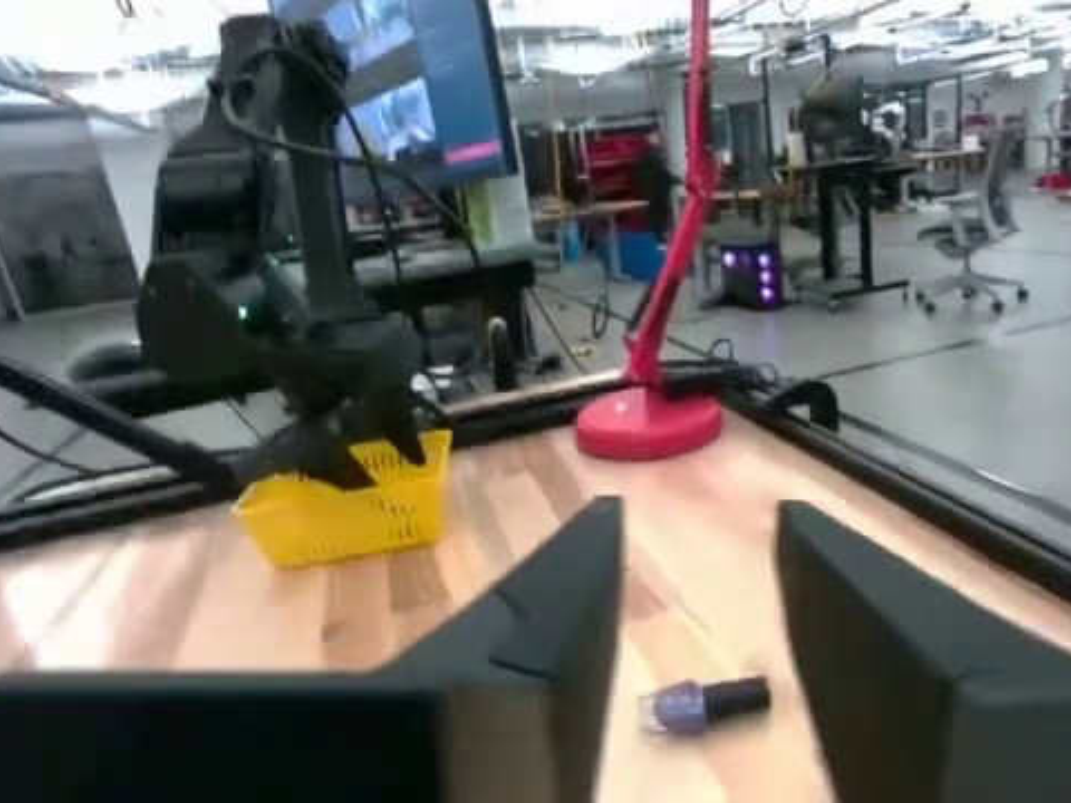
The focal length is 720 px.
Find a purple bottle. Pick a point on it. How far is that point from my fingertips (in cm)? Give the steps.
Where the fingertips would meet: pixel (703, 528), depth ≈ 10.9 cm
Purple bottle: pixel (703, 703), depth ≈ 34.1 cm
Ahead = object depth - fingertip depth = 34.1 - 10.9 = 23.2 cm
Right of the fingertips ≈ 2.3 cm
Down from the fingertips ≈ 12.3 cm
Straight-line distance = √(ahead² + right² + down²) = √(23.2² + 2.3² + 12.3²) = 26.4 cm
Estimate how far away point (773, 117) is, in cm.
513.4
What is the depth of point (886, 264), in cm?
540.8
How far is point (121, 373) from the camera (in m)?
1.033
